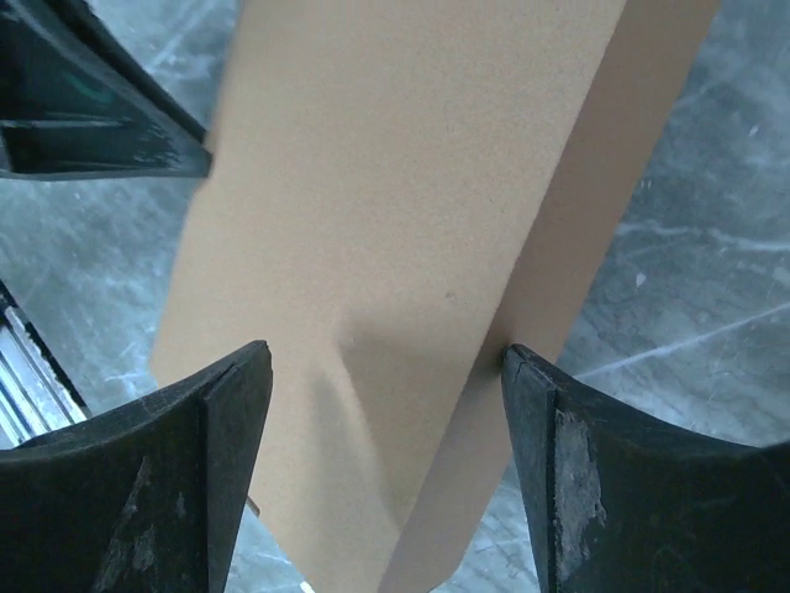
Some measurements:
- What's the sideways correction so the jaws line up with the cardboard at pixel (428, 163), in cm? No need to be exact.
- 1 centimetre right.
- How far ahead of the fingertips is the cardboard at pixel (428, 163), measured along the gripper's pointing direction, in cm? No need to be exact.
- ~4 centimetres.
